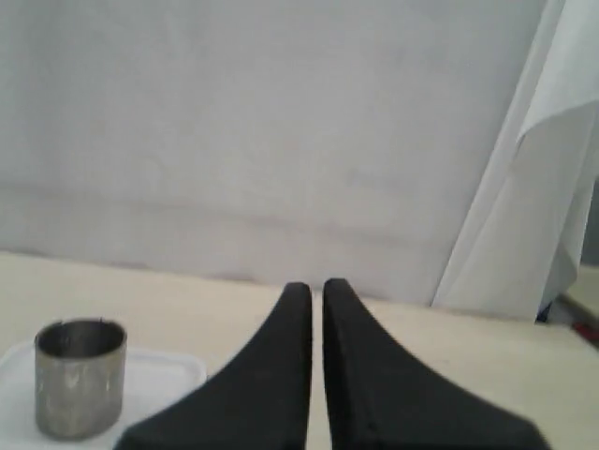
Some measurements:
camera proximity point (35, 307) vs point (276, 217): point (35, 307)
point (118, 142) depth (centimetres): 68.1
measured distance point (276, 217) to point (404, 290) (centimetres): 24.8
